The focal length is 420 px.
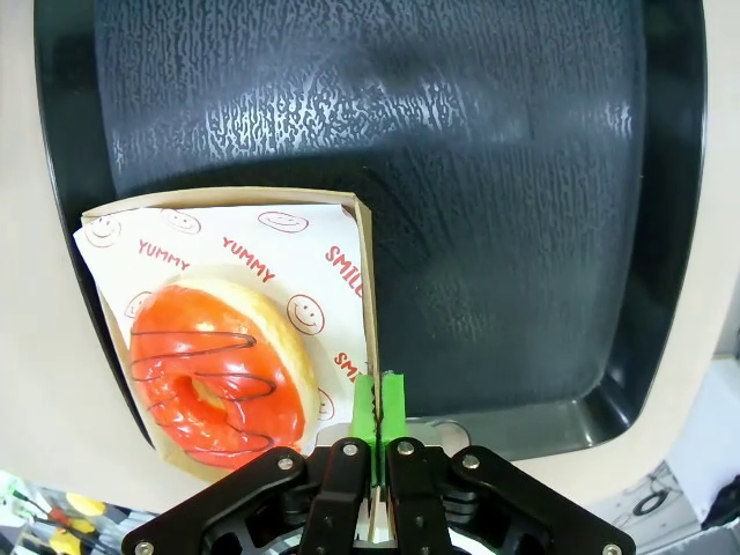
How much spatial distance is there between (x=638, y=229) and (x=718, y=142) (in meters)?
0.075

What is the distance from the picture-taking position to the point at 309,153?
0.166 metres

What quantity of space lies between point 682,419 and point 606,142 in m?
0.226

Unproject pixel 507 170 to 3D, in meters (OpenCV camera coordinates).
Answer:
(0.058, -0.050, 0.169)

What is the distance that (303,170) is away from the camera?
169 mm

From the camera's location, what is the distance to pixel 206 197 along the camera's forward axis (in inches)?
5.64

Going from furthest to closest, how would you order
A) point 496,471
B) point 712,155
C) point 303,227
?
point 712,155
point 303,227
point 496,471

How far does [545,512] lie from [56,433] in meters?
0.355

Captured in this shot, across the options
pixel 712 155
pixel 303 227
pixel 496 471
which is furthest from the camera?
pixel 712 155

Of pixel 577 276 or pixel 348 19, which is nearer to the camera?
pixel 348 19

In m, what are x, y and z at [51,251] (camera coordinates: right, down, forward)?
(-0.184, -0.021, 0.191)

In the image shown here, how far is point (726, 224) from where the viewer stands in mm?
180

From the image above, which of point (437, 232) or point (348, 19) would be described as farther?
point (437, 232)

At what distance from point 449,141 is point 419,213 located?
0.109 ft

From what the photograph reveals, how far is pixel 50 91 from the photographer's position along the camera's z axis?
129 mm

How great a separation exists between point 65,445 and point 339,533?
327mm

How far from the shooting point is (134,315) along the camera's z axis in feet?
0.527

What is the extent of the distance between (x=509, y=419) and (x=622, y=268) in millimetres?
105

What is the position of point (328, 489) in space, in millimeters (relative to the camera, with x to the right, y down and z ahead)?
(-9, 45, 85)

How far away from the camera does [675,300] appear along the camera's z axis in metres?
0.168

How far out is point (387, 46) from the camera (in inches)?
5.79

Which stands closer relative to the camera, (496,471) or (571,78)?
(496,471)

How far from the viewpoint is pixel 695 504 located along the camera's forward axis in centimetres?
113.9
